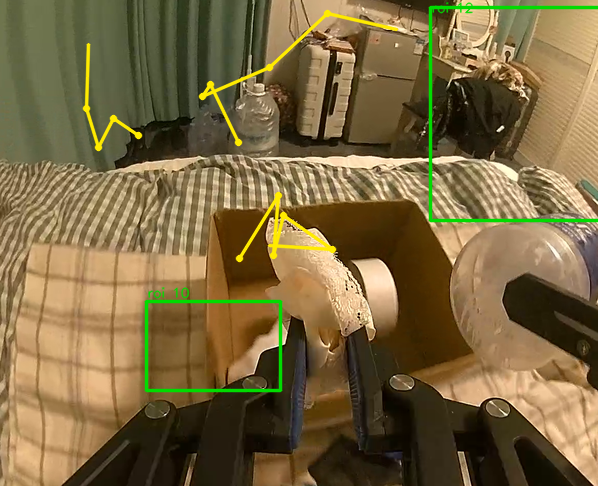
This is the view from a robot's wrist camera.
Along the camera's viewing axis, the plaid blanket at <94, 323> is 29 cm out.
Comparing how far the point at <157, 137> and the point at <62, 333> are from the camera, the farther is the point at <157, 137>.
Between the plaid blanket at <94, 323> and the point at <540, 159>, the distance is 293 cm.
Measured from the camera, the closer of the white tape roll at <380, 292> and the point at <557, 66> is the white tape roll at <380, 292>.
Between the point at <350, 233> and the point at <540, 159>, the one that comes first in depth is the point at <350, 233>.
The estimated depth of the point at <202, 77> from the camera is 192 cm.
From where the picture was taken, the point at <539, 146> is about 200 cm away.
